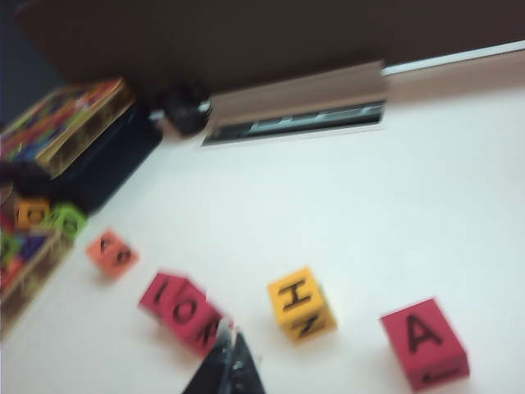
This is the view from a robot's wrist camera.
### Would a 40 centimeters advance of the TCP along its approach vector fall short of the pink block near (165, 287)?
no

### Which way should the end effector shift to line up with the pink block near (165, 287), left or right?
left

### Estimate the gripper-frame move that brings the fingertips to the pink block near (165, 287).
left: 12.1 centimeters, then down: 25.1 centimeters, then forward: 26.4 centimeters

